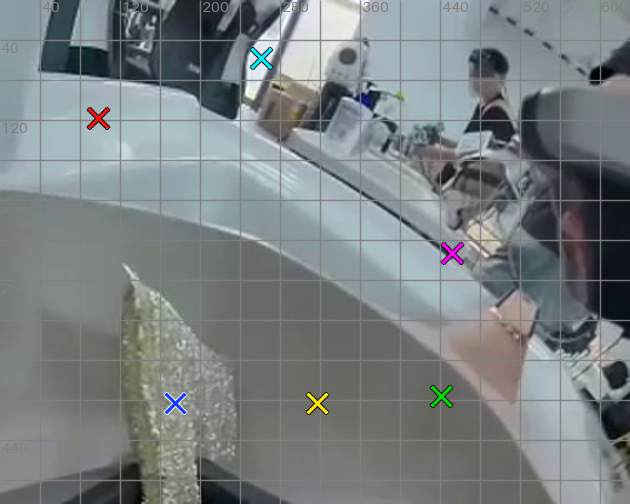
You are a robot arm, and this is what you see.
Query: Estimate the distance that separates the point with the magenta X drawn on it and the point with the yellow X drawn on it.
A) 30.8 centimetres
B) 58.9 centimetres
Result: B) 58.9 centimetres
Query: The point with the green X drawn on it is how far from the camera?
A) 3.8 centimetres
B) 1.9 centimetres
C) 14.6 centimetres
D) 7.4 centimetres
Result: C) 14.6 centimetres
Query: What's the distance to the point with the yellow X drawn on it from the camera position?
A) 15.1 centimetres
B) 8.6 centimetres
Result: A) 15.1 centimetres
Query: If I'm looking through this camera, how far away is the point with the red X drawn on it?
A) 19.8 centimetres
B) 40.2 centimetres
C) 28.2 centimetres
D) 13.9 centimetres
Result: A) 19.8 centimetres
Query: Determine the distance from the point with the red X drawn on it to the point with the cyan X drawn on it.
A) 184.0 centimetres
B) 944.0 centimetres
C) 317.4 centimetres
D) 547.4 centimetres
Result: D) 547.4 centimetres
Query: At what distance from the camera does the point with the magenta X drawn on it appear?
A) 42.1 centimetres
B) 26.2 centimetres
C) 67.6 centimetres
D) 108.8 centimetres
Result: C) 67.6 centimetres
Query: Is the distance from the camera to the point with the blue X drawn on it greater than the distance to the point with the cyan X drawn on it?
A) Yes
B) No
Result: B) No
